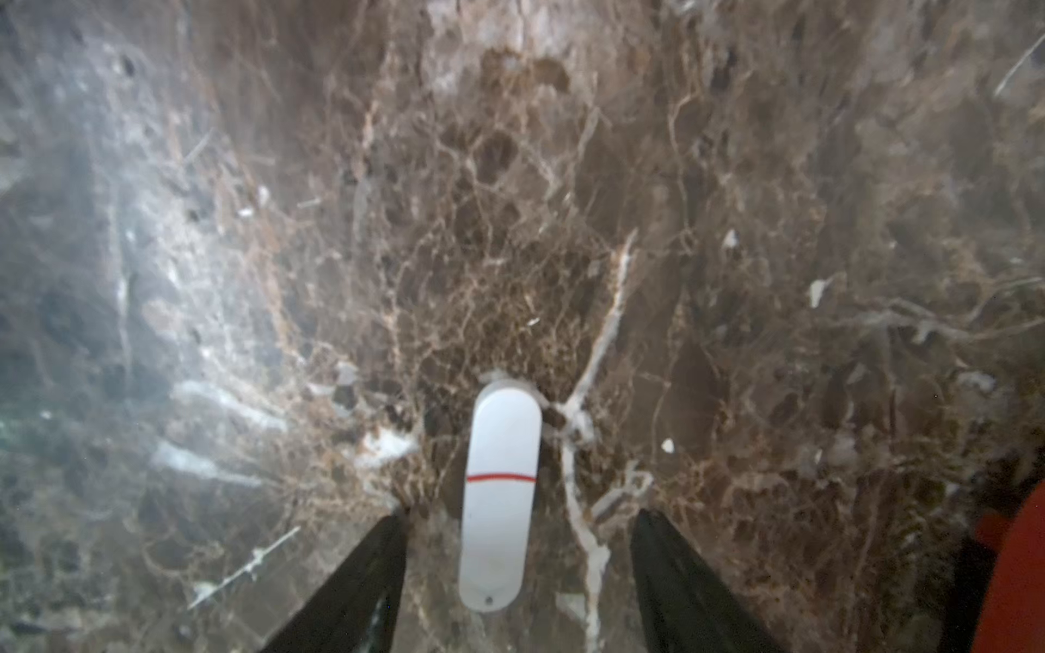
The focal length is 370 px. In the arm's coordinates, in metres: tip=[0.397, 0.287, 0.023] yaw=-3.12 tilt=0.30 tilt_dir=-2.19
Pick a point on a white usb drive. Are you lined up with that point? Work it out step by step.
White usb drive: pixel (497, 497)
Spot straight below the gripper: (524, 533)
Error right in the picture: about -0.007 m
Error up in the picture: about 0.012 m
Picture right, in the arm's axes = (cos(yaw), sin(yaw)) = (cos(-3.12), sin(-3.12)) = (-1.000, -0.022)
Picture up, in the arm's axes = (-sin(yaw), cos(yaw)) = (0.022, -1.000)
Move = error right * picture right + error up * picture up = -0.007 * (-1.000, -0.022) + 0.012 * (0.022, -1.000) = (0.007, -0.012) m
New position = tip + move = (0.397, 0.287) + (0.007, -0.012) = (0.404, 0.275) m
Distance to move = sqrt(0.007^2 + (-0.012)^2) = 0.014 m
Lined up (within 0.02 m)? 0.014 < 0.02, so yes
